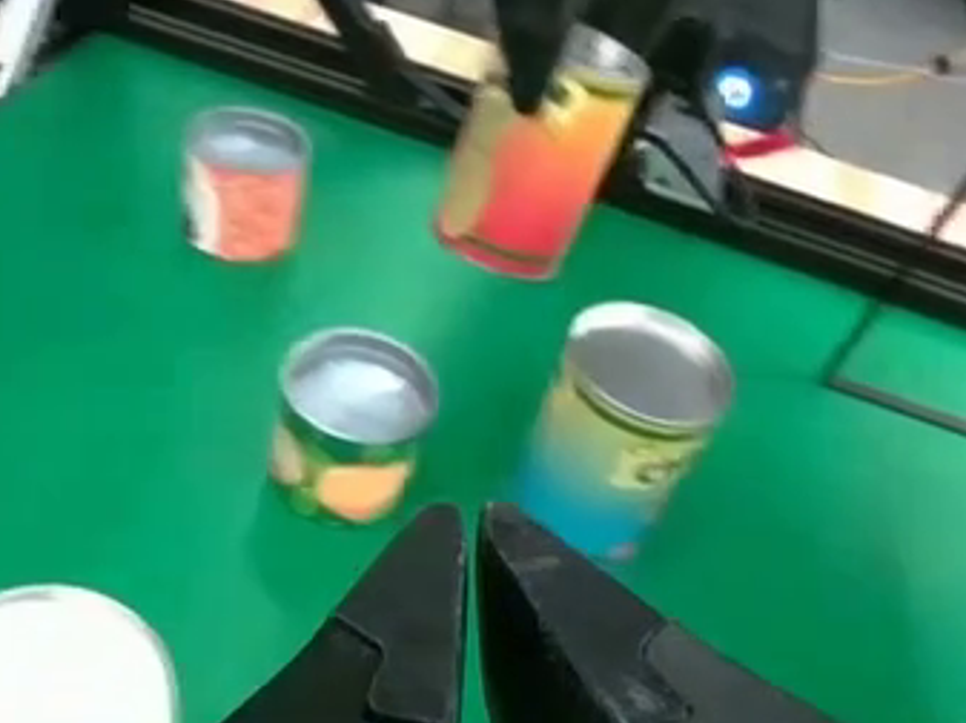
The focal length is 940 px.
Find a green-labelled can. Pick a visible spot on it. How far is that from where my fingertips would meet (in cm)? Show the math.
Where the fingertips would meet: at (488, 553), depth ≈ 10.9 cm
Green-labelled can: at (356, 383), depth ≈ 38.5 cm
Forward = object depth − fingertip depth = 38.5 − 10.9 = 27.6 cm
Right of the fingertips ≈ -2.7 cm
Down from the fingertips ≈ -2.3 cm
Straight-line distance = √(forward² + right² + down²) = √(27.6² + (-2.7)² + (-2.3)²) = 27.8 cm
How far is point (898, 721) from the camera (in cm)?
38.6
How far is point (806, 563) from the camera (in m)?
0.437
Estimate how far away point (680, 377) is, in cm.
36.6
